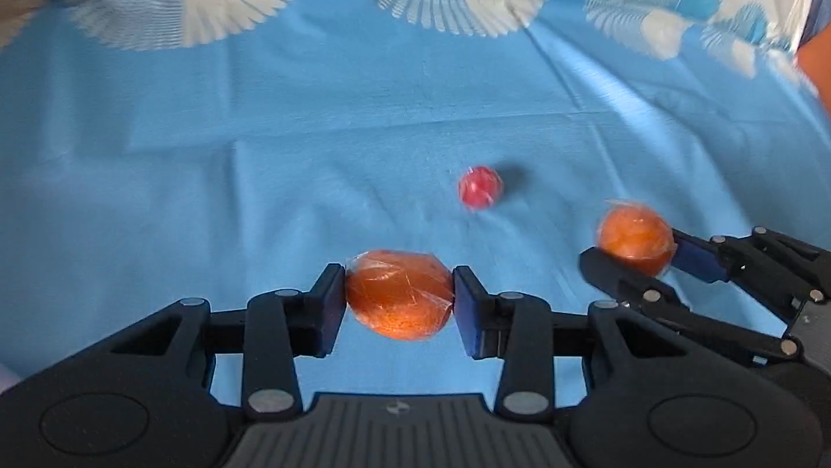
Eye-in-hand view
Query: Edge to edge, how wide is the small red fruit located at <479, 186>? Reply in plain English.
Result: I'd estimate 3.2 cm.
Query: What's the depth to the plastic-wrapped orange fruit located at <399, 300>? Reply in plain English.
Result: 13.1 cm or so.
Query: how far away is the blue cloth located at <239, 189> from the small red fruit located at <479, 186>
Reply in plain English.
Result: ~15.9 cm
